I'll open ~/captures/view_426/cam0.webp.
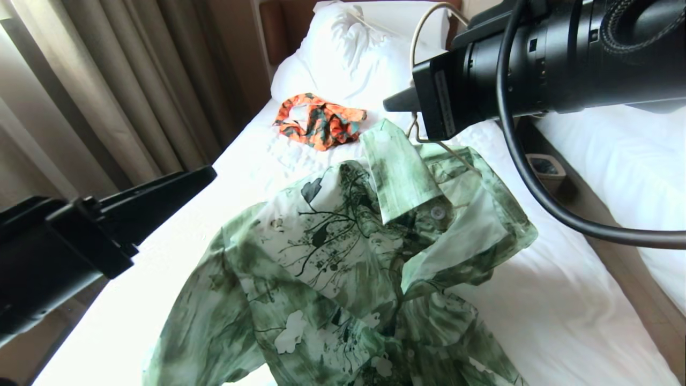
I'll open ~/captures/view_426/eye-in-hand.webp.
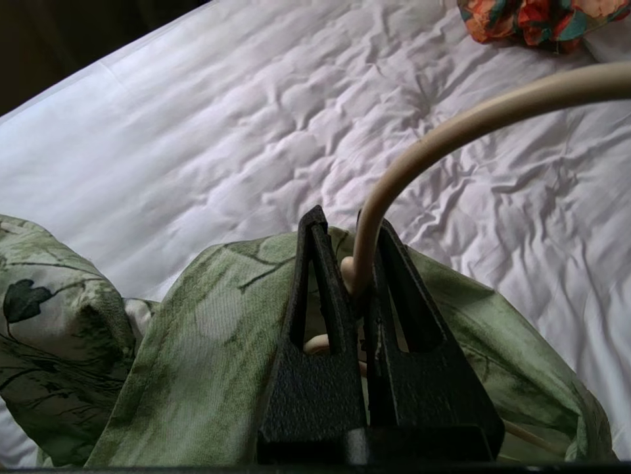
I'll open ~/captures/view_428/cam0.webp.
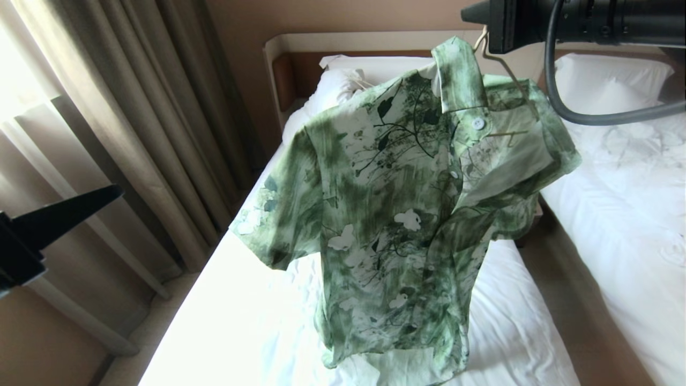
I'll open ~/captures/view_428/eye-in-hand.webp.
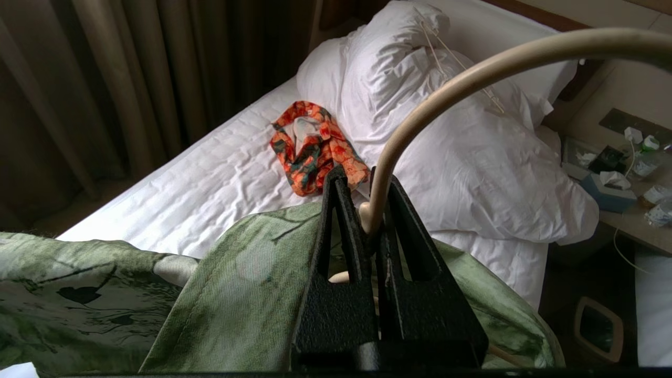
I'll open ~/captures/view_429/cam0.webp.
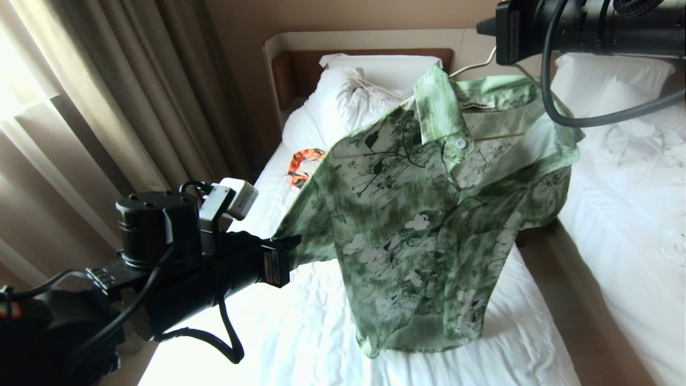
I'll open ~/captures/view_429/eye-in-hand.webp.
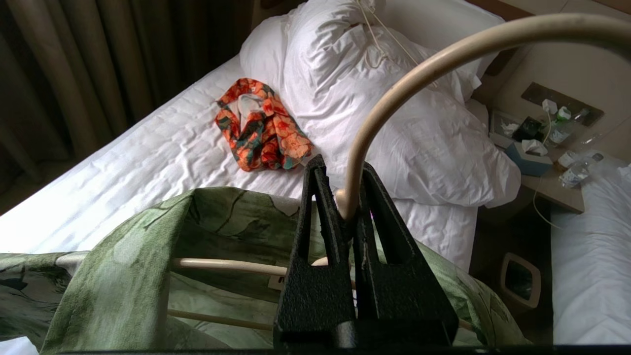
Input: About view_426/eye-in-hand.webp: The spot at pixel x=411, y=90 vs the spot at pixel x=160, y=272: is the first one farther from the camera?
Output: Yes.
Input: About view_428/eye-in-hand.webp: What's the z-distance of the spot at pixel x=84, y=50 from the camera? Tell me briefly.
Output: Around 145.8 centimetres.
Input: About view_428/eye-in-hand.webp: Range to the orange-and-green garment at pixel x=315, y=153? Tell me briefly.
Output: 106.0 centimetres.
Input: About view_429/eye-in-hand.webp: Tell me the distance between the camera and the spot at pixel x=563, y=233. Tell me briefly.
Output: Close to 140.1 centimetres.
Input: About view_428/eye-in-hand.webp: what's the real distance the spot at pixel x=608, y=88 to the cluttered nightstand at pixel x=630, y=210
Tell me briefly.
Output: Roughly 53.5 centimetres in a straight line.
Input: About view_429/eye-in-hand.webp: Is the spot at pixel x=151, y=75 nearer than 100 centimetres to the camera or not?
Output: No.
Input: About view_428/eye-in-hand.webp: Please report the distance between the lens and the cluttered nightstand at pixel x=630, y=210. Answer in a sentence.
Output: The camera is 141.1 centimetres from the cluttered nightstand at pixel x=630, y=210.
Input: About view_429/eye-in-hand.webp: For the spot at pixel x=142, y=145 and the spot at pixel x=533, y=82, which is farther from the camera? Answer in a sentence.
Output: It's the spot at pixel x=533, y=82.
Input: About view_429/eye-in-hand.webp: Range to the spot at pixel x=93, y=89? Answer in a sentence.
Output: That's 153.5 centimetres.
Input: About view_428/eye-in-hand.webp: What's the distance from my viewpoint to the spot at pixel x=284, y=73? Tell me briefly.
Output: Depth: 225.6 centimetres.
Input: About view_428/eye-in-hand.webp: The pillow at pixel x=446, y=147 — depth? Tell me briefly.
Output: 97.4 centimetres, roughly.
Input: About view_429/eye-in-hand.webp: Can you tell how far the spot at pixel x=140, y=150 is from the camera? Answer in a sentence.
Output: It's about 99.5 centimetres away.
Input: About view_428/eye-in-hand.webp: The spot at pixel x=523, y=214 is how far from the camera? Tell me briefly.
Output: Approximately 99.5 centimetres.
